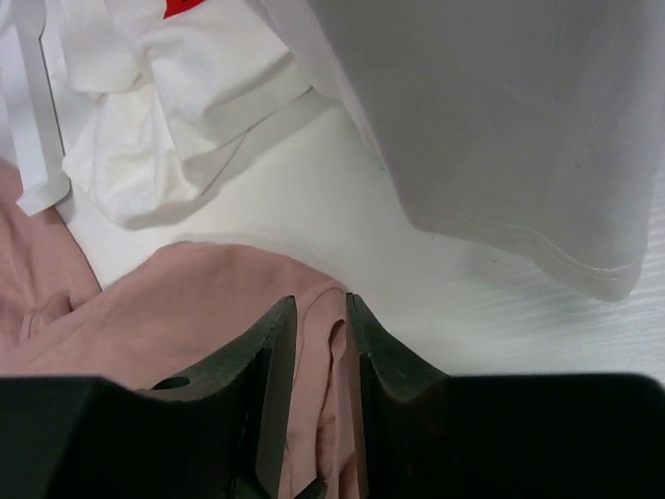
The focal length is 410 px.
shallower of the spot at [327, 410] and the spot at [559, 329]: spot at [559, 329]
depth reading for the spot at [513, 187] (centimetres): 9
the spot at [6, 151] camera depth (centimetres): 38
